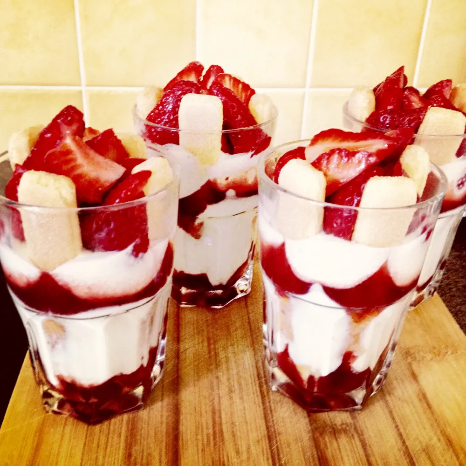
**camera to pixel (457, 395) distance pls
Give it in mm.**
387 millimetres

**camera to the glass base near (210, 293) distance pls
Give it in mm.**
459 millimetres

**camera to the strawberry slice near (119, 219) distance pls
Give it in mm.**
323 millimetres

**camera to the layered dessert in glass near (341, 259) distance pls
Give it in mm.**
336 millimetres

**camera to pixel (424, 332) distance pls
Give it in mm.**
435 millimetres

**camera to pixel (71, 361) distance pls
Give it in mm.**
364 millimetres

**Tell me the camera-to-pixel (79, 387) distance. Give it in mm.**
370 millimetres

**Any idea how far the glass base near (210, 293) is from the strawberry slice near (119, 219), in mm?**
147 millimetres

